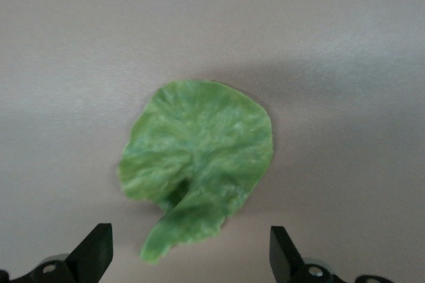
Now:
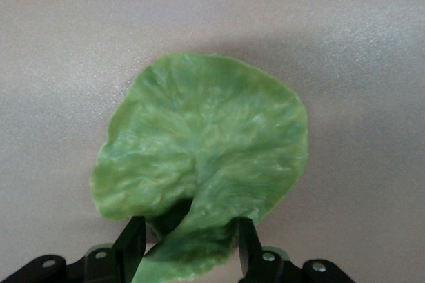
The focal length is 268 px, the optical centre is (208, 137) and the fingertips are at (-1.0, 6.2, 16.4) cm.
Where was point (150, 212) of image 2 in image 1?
[158, 195]
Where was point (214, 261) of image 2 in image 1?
[206, 232]
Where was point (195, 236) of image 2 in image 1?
[192, 211]
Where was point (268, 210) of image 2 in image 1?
[247, 193]
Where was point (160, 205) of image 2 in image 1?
[167, 188]
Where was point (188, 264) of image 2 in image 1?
[187, 232]
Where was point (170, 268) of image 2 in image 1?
[174, 234]
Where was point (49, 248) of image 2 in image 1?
[82, 221]
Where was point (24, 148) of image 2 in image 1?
[67, 146]
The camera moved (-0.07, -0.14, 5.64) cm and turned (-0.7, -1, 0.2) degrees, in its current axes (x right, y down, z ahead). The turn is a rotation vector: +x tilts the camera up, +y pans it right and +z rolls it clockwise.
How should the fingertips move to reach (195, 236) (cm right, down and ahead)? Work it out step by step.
In image 1: (192, 211)
Lens distortion: small
Corrected for the turn = (192, 211) rotated by (0.7, 1, -0.2) degrees = (197, 207)
Shift in y = 207 − 236 = -29 px
Pixels from centre = 207 − 137 = 70 px
Depth = (focal length × move down − pixels from centre × move ahead) ÷ shift = (268 × (-0.14) − 70 × 5.64) ÷ (-29) = (-37.52 − 394.8) ÷ (-29) = -432.32 ÷ (-29) = 14.9 cm
Right of the camera = (x − centre x) × depth ÷ focal length = (195 − 208) × 14.9 ÷ 268 = -0.7 cm
Down from the camera = (y − centre y) × depth ÷ focal length = (236 − 137) × 14.9 ÷ 268 = 5.5 cm
From the fingertips = (right, down, depth) − fingertips = (-0.7, 5.5, 14.9) − (-1.0, 6.2, 16.4) = (0.3, -0.7, -1.5) cm
Between the fingers? yes
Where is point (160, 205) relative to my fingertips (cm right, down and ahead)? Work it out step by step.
In image 1: (167, 188)
Lens distortion: small
Corrected for the turn = (167, 188) rotated by (0.7, 1, -0.2) degrees = (172, 185)
Shift in y = 185 − 205 = -20 px
Pixels from centre = 185 − 137 = 48 px
Depth = (focal length × move down − pixels from centre × move ahead) ÷ shift = (268 × (-0.14) − 48 × 5.64) ÷ (-20) = (-37.52 − 270.72) ÷ (-20) = -308.24 ÷ (-20) = 15.4 cm
Right of the camera = (x − centre x) × depth ÷ focal length = (160 − 208) × 15.4 ÷ 268 = -2.8 cm
Down from the camera = (y − centre y) × depth ÷ focal length = (205 − 137) × 15.4 ÷ 268 = 3.9 cm
From the fingertips = (right, down, depth) − fingertips = (-2.8, 3.9, 15.4) − (-1.0, 6.2, 16.4) = (-1.8, -2.3, -1.0) cm
Between the fingers? no
